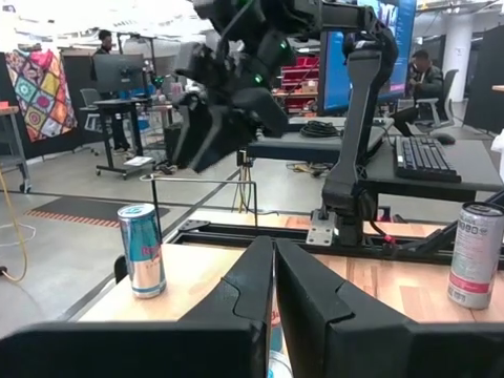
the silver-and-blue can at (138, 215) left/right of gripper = left
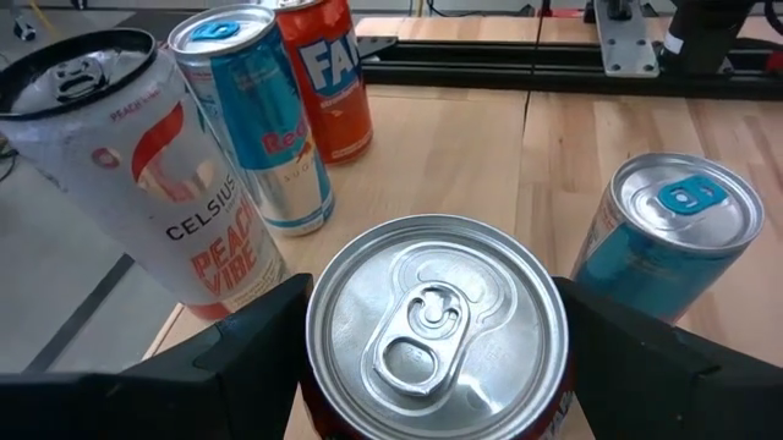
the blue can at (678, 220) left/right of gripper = right
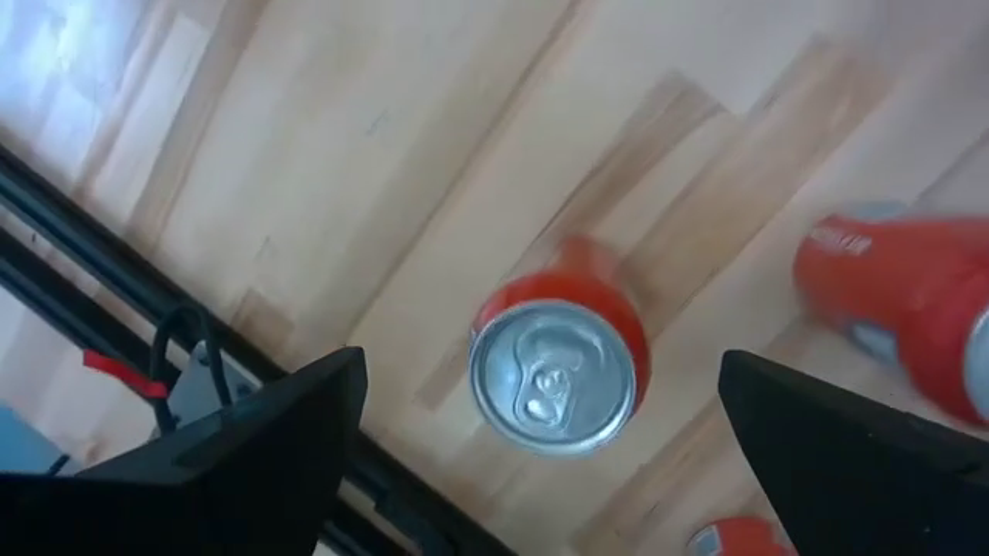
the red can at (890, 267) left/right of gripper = right
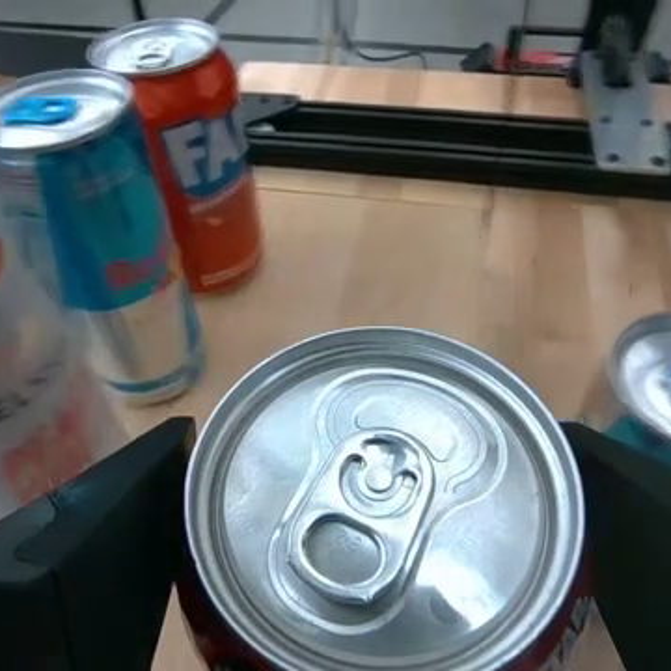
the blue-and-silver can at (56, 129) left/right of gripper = left
